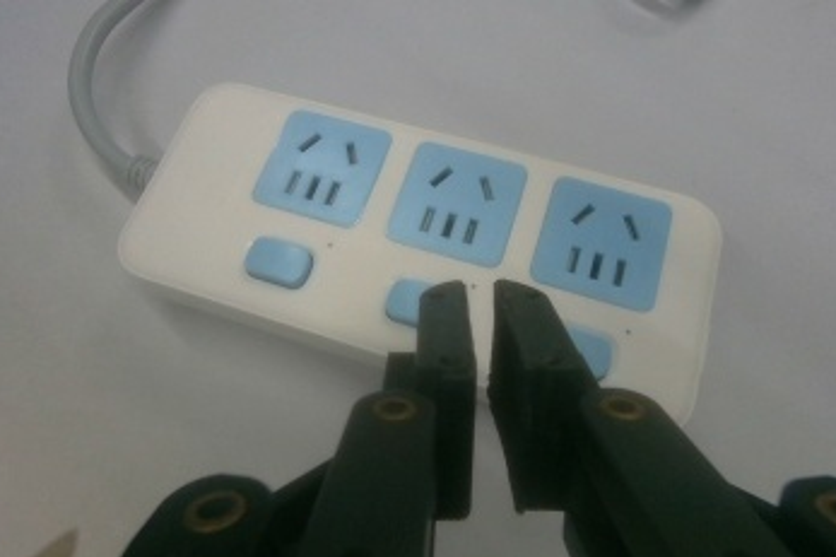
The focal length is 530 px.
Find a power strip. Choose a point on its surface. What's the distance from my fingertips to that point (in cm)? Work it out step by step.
Where the fingertips would meet: at (474, 319), depth ≈ 11.2 cm
Power strip: at (319, 208), depth ≈ 15.2 cm
Forward = object depth - fingertip depth = 15.2 - 11.2 = 4.0 cm
Right of the fingertips ≈ -4.2 cm
Down from the fingertips ≈ -3.0 cm
Distance = sqrt(forward^2 + right^2 + down^2) = sqrt(4.0^2 + (-4.2)^2 + (-3.0)^2) = 6.5 cm
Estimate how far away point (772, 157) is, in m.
0.186
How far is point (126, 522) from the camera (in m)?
0.154
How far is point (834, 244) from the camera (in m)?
0.175
